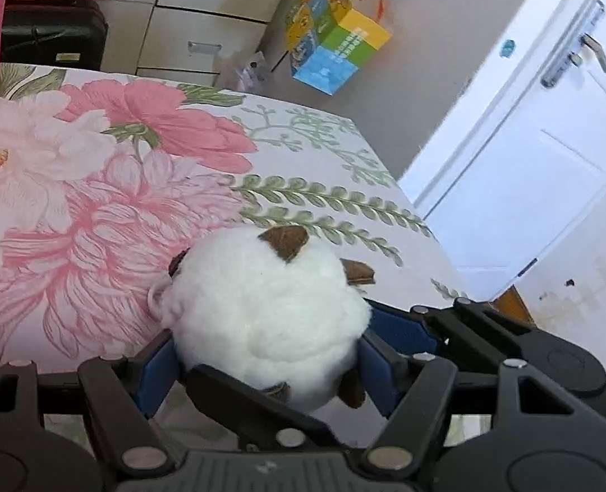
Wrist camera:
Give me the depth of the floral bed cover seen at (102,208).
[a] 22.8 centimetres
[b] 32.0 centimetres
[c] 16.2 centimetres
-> a
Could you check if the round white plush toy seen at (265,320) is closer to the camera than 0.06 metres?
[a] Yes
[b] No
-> b
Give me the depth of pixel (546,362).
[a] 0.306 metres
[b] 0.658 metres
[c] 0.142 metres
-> c
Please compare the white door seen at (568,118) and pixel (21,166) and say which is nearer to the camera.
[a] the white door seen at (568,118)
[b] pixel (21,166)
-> b
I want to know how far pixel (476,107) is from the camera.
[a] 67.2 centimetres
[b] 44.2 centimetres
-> a
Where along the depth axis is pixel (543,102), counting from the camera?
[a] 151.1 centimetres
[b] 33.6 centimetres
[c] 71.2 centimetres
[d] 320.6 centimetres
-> c
